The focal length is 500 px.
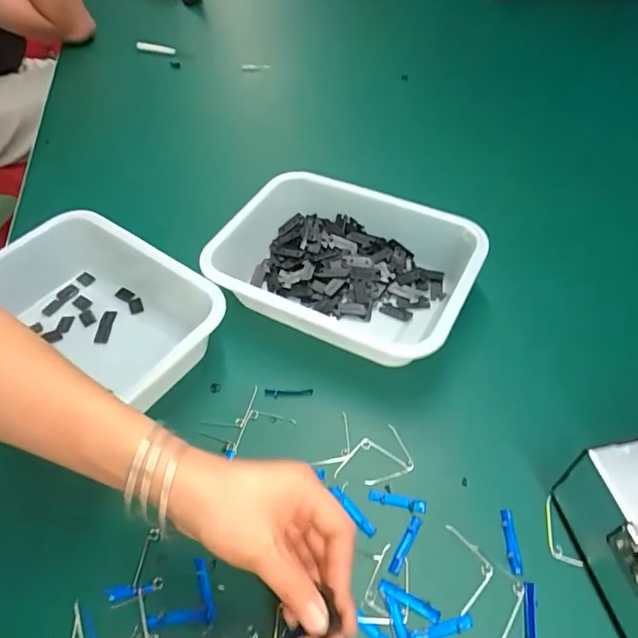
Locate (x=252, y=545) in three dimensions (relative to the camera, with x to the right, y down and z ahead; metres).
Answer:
(-0.038, 0.127, 0.279)

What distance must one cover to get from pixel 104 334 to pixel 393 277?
306mm

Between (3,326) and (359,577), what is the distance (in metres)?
0.296

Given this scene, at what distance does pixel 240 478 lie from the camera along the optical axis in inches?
11.49

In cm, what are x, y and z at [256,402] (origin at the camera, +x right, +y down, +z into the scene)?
(-5.7, 7.6, 45.3)

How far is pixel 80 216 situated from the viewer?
1.738 feet

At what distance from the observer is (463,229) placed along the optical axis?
0.494m

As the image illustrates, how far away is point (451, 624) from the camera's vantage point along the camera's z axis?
0.338 m

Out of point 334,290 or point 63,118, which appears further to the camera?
point 63,118

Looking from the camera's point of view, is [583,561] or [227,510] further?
[583,561]

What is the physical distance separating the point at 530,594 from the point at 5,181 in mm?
1467

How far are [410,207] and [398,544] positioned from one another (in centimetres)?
32.2

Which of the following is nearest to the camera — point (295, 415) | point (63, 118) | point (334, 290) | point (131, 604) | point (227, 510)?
point (227, 510)

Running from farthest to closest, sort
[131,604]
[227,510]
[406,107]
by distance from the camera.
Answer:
[406,107], [131,604], [227,510]

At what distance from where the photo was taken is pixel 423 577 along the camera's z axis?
13.98 inches

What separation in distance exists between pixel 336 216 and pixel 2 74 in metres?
1.152

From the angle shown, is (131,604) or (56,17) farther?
(56,17)

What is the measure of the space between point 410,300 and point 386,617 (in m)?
0.285

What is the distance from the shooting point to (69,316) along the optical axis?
1.747 feet

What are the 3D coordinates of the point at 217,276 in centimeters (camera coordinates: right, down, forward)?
(-9.7, -4.1, 47.3)

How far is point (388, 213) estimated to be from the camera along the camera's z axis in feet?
1.724

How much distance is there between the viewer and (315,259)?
54.0cm

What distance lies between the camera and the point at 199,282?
474mm
